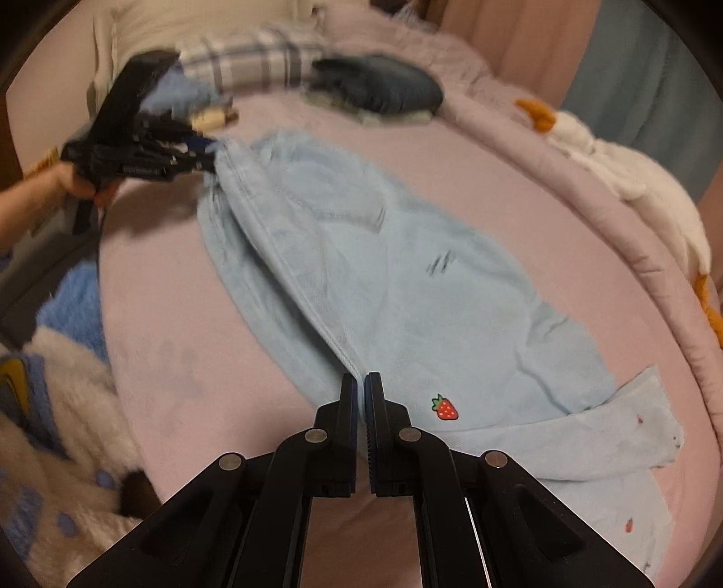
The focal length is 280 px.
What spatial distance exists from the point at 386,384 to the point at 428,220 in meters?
0.160

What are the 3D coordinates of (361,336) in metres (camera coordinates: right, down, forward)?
(0.000, 0.018, 0.171)

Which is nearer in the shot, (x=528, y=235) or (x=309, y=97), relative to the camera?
(x=528, y=235)

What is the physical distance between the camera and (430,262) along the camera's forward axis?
220mm

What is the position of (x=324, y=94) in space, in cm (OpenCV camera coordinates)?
(-7.3, -42.3, 43.2)

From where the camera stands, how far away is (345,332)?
0.166 metres

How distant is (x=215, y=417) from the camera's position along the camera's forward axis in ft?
0.425

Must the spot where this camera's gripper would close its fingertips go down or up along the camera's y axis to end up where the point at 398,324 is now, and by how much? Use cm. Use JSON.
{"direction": "up", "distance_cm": 2.6}

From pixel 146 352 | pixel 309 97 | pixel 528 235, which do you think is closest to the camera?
pixel 146 352

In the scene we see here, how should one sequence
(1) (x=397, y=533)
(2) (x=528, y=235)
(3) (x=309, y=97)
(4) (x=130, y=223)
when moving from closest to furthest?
(1) (x=397, y=533), (4) (x=130, y=223), (2) (x=528, y=235), (3) (x=309, y=97)

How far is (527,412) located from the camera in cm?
15.9

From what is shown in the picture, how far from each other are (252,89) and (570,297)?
711 mm

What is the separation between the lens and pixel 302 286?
0.167 metres

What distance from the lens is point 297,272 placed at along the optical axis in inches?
6.77

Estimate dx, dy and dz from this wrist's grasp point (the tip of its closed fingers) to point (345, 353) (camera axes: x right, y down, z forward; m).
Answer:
(-0.009, -0.013, 0.015)

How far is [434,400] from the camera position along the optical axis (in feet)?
0.511

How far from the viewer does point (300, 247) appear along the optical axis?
0.604ft

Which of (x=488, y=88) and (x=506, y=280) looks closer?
(x=506, y=280)

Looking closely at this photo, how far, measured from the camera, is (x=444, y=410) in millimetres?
153

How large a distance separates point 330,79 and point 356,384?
20.96 inches

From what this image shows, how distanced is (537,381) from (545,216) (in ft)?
0.984

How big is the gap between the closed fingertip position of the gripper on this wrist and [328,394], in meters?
0.030

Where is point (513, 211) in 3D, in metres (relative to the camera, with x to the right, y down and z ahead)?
(0.207, -0.131, 0.322)

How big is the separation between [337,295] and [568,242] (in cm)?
35.2

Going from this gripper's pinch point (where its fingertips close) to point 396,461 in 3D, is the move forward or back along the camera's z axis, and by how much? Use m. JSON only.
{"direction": "back", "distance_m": 0.059}

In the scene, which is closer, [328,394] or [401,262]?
[328,394]

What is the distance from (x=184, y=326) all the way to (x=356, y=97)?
1.493 ft
